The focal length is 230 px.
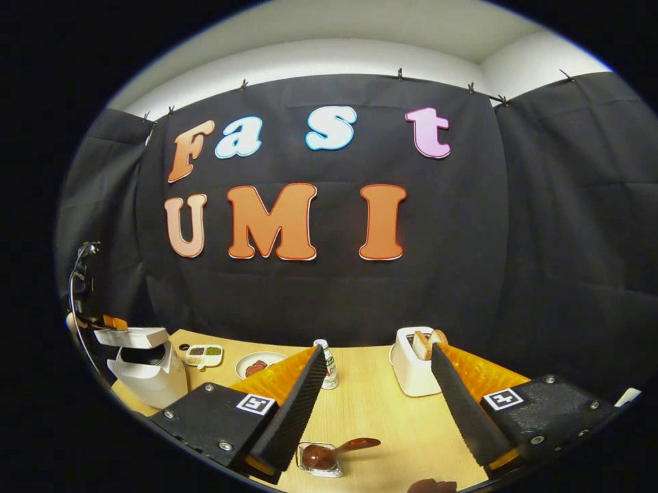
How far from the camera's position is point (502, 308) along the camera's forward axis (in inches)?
25.91

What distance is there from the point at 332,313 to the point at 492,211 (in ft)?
2.64

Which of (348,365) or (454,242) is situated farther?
(454,242)

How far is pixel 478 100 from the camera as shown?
63.6cm

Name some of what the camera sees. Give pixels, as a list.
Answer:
- wooden spoon (338, 450)

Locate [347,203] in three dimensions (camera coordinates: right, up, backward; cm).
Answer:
(6.3, 17.4, -76.1)

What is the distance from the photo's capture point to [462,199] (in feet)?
2.34

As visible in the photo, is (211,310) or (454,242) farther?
(211,310)

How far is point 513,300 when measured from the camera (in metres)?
0.61

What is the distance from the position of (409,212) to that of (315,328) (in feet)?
2.06

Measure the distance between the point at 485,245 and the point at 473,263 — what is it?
100 millimetres

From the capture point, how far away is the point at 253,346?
2.512 feet

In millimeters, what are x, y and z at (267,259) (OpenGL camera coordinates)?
(-235, -56, -814)

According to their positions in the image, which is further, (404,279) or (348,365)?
(404,279)

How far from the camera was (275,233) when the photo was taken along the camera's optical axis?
79.3 centimetres

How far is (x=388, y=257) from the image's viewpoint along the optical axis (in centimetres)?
77.3

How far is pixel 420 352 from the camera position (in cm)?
43.0

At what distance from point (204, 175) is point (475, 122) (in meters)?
1.21
